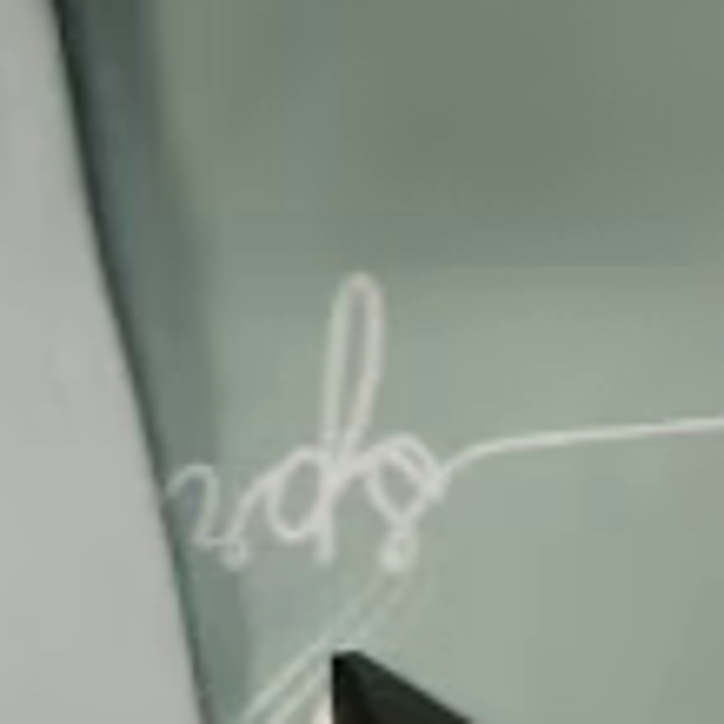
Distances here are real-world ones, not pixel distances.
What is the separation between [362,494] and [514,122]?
0.210 feet

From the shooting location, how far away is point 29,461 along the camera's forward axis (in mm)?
266

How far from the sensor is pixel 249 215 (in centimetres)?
23.0

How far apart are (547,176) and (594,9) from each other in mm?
23

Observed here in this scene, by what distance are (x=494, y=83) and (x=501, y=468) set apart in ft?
0.185

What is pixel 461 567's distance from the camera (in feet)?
0.777

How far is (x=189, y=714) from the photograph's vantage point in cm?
27.1

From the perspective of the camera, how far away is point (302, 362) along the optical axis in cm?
23.5

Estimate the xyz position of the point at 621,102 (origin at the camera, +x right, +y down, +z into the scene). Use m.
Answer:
(0.033, -0.033, 0.202)

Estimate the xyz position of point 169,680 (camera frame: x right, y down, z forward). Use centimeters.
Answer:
(-3.4, 5.7, 27.1)

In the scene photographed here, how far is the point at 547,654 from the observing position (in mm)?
236

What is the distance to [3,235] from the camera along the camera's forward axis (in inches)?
9.85

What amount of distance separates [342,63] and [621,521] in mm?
76

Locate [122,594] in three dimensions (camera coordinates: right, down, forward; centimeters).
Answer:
(-4.2, 4.2, 26.8)

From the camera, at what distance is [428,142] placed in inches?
8.45

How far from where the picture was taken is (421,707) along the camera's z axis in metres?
0.176

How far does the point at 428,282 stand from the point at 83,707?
0.116 metres

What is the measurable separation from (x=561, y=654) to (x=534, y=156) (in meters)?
0.076
